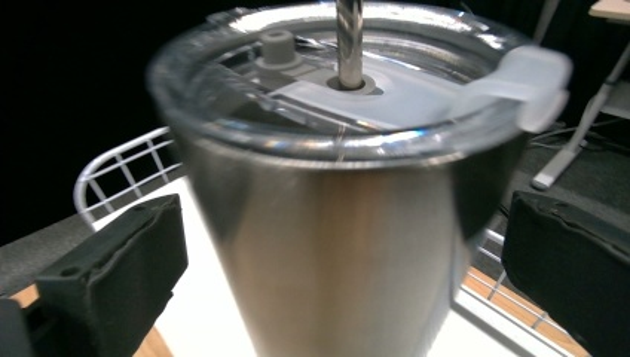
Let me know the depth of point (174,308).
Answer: approximately 40.9 centimeters
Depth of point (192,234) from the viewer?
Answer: approximately 50.4 centimeters
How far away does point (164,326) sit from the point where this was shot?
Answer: approximately 39.2 centimeters
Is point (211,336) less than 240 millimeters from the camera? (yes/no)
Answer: no
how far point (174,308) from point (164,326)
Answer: approximately 2.4 centimeters
